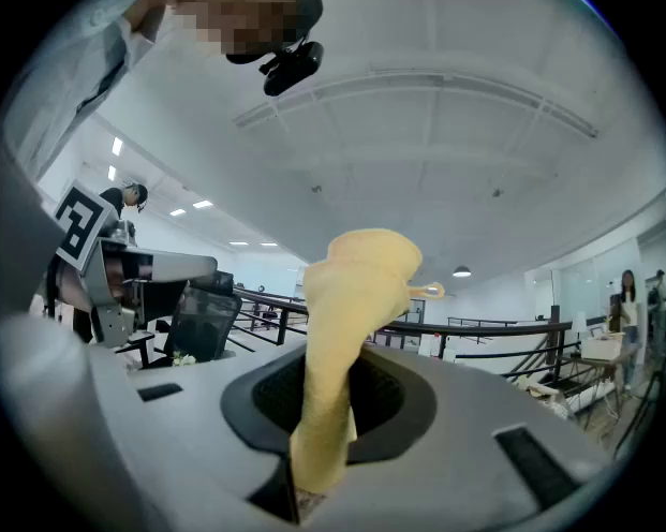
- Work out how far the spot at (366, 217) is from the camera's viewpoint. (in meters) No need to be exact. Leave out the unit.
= 4.31
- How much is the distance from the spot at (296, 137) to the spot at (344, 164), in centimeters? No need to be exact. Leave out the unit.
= 100
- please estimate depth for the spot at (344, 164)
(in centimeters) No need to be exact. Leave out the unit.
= 271
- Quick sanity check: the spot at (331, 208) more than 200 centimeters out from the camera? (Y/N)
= Y
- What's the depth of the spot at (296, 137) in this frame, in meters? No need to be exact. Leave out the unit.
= 2.20
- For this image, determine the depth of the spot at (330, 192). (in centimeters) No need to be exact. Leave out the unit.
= 357
